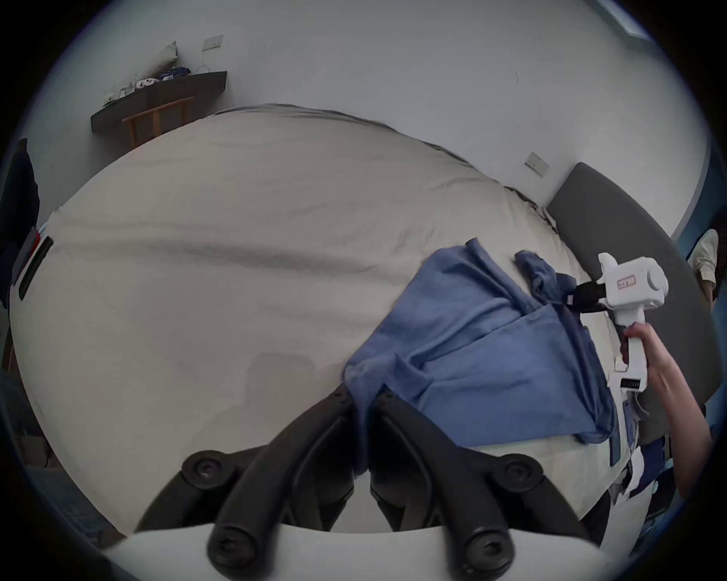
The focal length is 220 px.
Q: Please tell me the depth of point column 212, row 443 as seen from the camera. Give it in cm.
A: 10.3
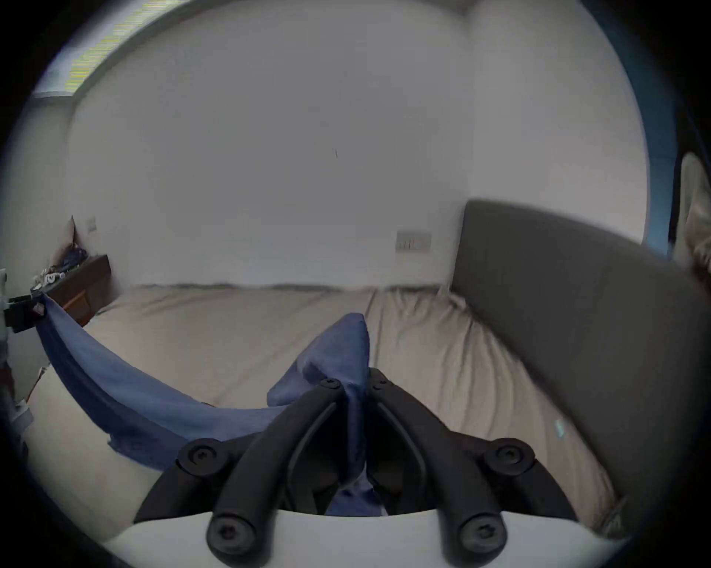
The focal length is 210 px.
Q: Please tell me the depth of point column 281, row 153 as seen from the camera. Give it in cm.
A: 75.3
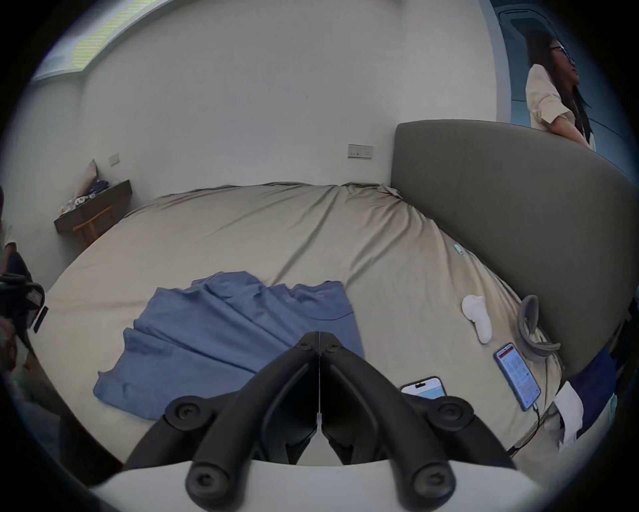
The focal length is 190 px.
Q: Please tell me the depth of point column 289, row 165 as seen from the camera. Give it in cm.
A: 121.9
